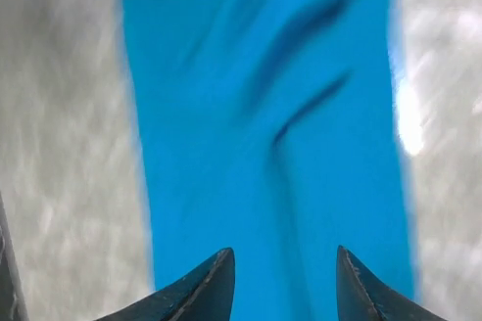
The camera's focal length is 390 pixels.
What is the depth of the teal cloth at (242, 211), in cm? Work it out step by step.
Actual span: about 19.6 cm
Opposite edges: (150, 220), (406, 197)
Span in the image = sqrt((406 - 150)^2 + (220 - 197)^2) = 257 px
Distance from the camera = focal length * actual span / span in the image = 390 * 19.6 / 257 = 29.7 cm
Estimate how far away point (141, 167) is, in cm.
31.1
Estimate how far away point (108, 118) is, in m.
0.32
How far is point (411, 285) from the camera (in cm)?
25.5
